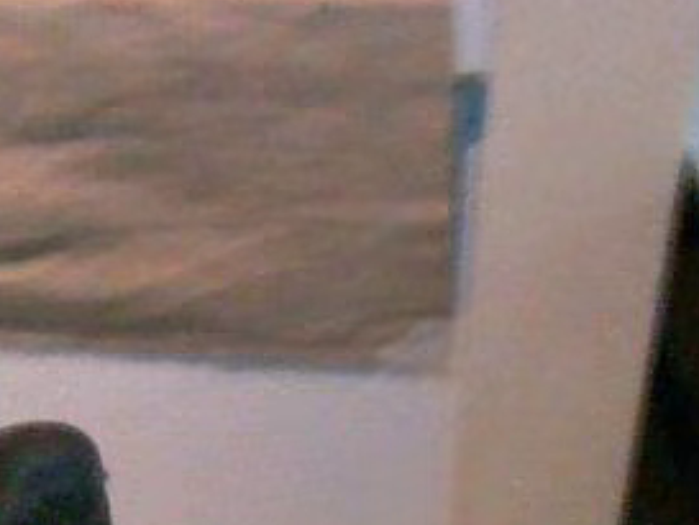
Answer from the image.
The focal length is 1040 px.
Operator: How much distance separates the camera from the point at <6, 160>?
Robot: Approximately 52.3 centimetres.
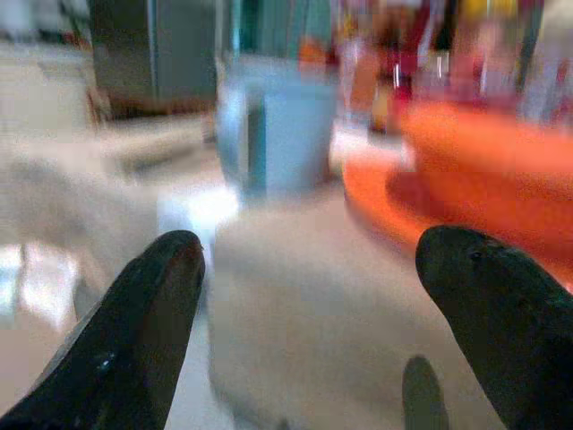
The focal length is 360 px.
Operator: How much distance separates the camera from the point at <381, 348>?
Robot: Approximately 16.7 centimetres.
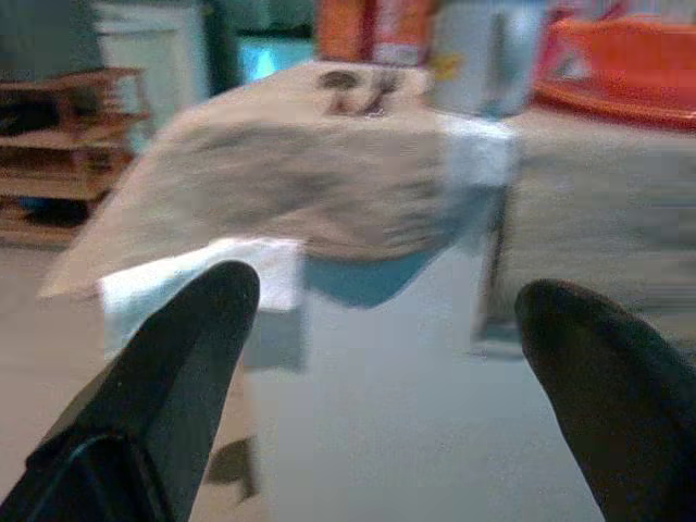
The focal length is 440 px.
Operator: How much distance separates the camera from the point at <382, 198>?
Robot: Approximately 31.2 centimetres.
